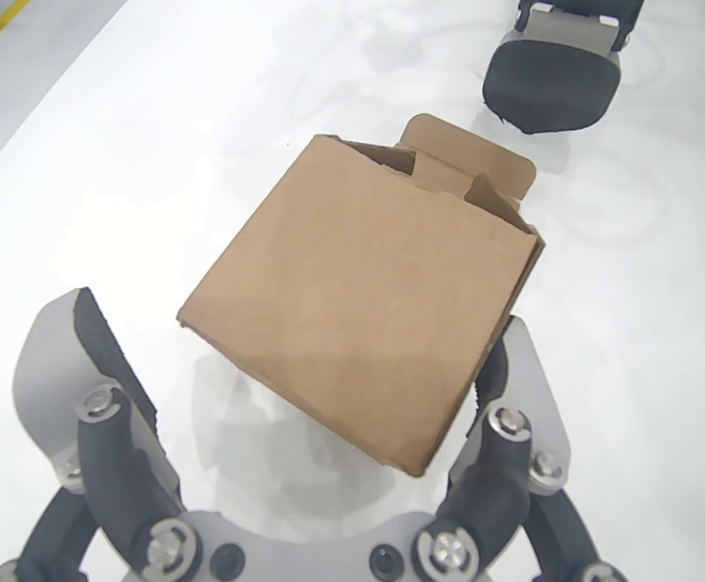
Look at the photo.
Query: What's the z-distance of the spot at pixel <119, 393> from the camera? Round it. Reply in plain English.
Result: Along the camera's viewing axis, the spot at pixel <119, 393> is 3 inches out.
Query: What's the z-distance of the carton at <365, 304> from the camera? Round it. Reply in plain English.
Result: Along the camera's viewing axis, the carton at <365, 304> is 4 inches out.
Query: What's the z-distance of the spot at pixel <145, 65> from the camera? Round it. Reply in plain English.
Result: Along the camera's viewing axis, the spot at pixel <145, 65> is 10 inches out.
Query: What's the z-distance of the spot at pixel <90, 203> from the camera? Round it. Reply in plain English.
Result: Along the camera's viewing axis, the spot at pixel <90, 203> is 8 inches out.
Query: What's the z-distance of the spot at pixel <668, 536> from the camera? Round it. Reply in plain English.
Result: Along the camera's viewing axis, the spot at pixel <668, 536> is 6 inches out.
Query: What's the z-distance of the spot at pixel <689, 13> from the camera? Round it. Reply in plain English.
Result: Along the camera's viewing axis, the spot at pixel <689, 13> is 12 inches out.
